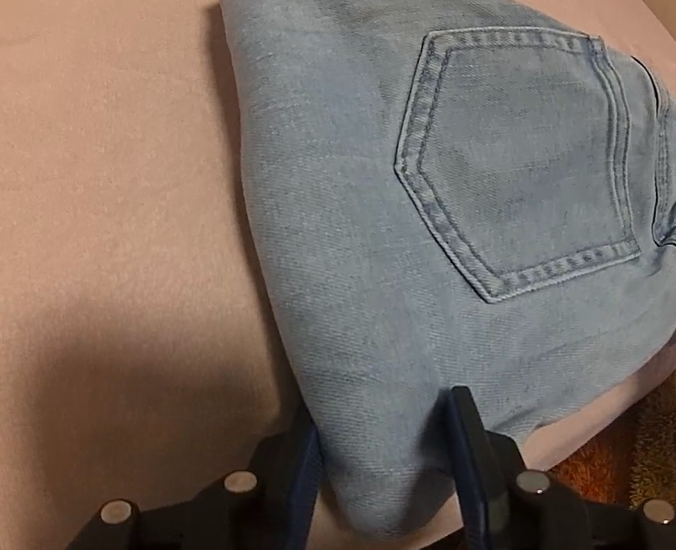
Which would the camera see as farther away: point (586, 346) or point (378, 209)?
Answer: point (586, 346)
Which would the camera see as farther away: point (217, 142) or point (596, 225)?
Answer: point (596, 225)
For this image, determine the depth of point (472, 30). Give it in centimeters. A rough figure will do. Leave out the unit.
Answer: 13
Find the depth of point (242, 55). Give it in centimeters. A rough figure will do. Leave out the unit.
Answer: 12
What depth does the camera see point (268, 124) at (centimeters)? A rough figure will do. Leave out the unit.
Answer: 12
